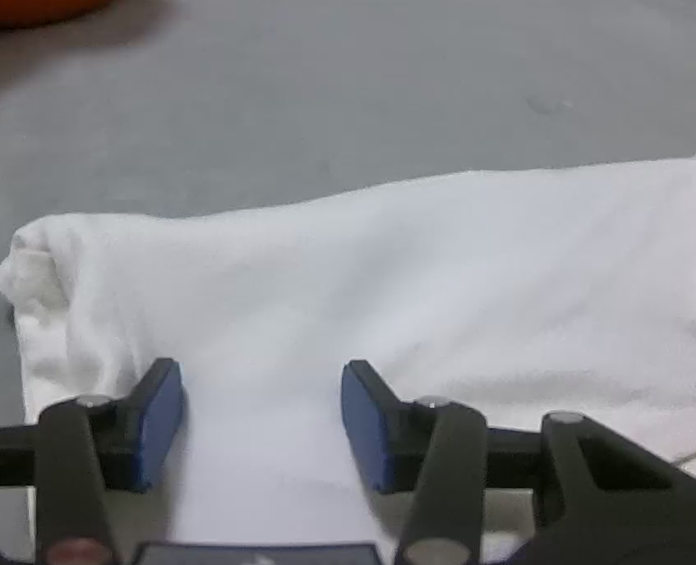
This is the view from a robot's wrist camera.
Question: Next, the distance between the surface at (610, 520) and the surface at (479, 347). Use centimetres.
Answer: Just about 10.9 cm.

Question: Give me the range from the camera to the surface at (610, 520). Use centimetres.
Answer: Its depth is about 6.9 cm.

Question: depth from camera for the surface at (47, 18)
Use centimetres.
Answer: Depth: 35.6 cm.

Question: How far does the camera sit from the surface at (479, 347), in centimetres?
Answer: The surface at (479, 347) sits about 17.7 cm away.

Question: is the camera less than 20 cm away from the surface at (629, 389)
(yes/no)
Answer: yes

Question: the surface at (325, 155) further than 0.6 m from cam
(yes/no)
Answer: no

